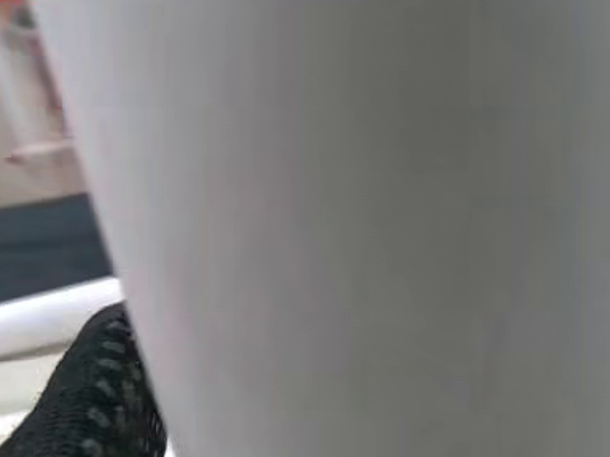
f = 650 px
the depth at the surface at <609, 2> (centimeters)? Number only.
4.0
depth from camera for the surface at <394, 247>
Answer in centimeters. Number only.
4.2
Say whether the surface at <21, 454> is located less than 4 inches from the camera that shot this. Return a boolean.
True
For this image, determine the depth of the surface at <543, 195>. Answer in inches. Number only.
1.7
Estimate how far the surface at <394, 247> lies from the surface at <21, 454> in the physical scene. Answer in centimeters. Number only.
4.3
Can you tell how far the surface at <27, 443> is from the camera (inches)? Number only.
2.4
